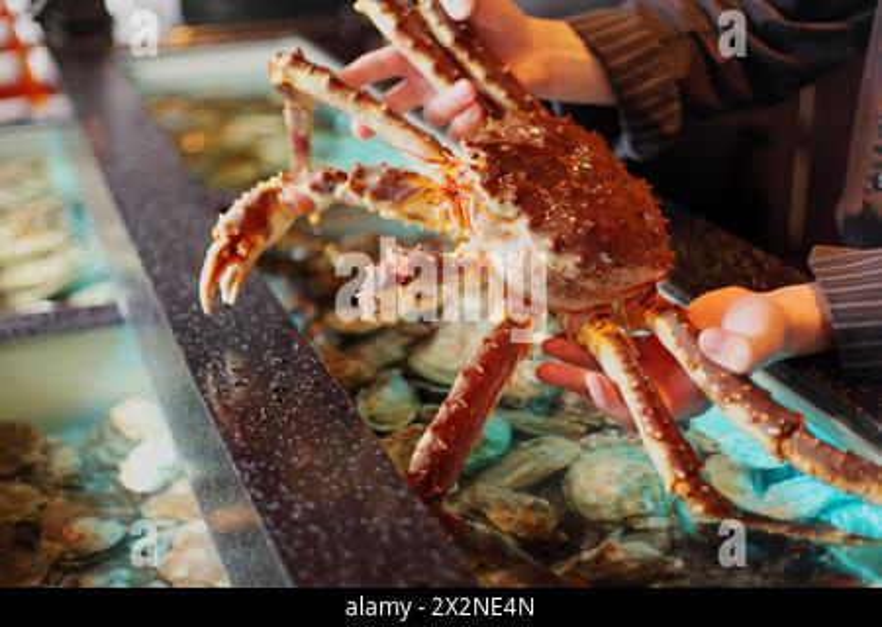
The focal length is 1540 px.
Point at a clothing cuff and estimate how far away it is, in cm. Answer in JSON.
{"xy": [634, 79], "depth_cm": 128.1}
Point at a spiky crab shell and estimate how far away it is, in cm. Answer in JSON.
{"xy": [565, 208], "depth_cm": 100.6}
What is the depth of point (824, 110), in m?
1.688
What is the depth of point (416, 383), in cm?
117.3
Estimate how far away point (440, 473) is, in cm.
95.1
